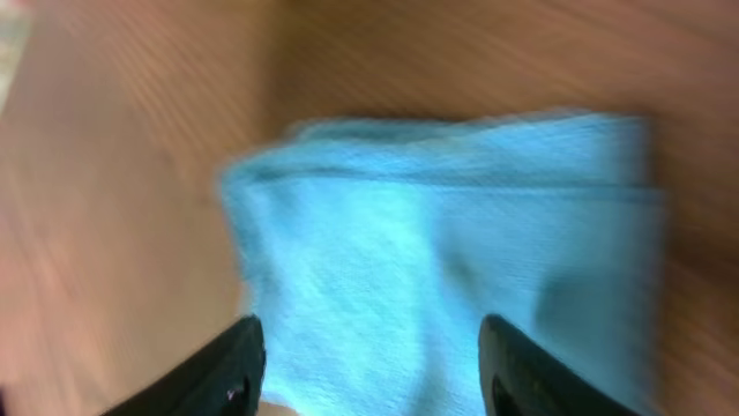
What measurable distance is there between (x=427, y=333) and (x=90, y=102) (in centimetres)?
40.6

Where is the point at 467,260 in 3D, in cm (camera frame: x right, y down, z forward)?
(3.9, 2.1, 14.5)

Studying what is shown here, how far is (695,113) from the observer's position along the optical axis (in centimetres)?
11.9

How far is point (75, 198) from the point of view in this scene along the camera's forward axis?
37.0cm

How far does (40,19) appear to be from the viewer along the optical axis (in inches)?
19.01

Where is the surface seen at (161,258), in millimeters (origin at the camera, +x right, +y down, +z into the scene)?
(-152, 39, 276)

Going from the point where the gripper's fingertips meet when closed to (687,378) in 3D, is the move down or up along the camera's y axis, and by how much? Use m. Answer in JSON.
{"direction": "down", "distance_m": 0.018}

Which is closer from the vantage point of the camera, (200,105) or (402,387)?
(402,387)

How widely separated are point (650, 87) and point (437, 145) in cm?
7.5

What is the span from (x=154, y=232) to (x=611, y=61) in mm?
301

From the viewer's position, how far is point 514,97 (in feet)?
0.493

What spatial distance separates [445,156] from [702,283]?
0.091 m

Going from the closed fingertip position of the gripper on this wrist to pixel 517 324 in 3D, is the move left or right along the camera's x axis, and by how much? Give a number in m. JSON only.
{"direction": "right", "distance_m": 0.056}

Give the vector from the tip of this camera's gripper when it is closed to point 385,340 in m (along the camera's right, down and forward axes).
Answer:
(0.008, 0.021, 0.062)

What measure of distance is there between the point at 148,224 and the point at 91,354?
0.443ft

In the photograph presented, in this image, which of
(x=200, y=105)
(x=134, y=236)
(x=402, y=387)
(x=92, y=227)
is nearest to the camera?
(x=402, y=387)

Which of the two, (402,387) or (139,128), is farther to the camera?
(139,128)

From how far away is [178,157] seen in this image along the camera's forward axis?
10.88 inches

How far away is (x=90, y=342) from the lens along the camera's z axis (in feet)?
1.063

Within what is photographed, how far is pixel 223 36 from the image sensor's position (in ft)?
0.858

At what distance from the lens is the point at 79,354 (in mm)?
334

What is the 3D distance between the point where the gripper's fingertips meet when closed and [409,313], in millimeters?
62

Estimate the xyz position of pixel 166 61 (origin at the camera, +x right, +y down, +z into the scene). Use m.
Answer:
(-0.160, -0.116, 0.299)

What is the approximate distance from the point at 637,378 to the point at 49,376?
1.574 feet

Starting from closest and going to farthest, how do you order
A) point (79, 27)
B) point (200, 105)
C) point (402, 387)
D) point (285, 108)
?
point (402, 387)
point (285, 108)
point (200, 105)
point (79, 27)

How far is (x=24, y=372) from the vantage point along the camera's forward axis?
0.398 m

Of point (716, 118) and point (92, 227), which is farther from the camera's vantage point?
point (92, 227)
